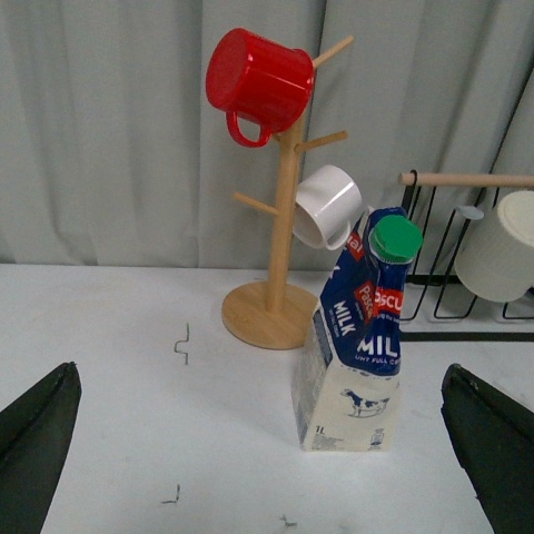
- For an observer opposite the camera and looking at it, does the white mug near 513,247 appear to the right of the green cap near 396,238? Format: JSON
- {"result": "no"}
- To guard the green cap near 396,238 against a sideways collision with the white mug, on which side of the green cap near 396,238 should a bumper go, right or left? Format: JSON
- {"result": "right"}
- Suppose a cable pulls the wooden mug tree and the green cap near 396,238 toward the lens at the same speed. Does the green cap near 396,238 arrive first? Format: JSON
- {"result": "yes"}
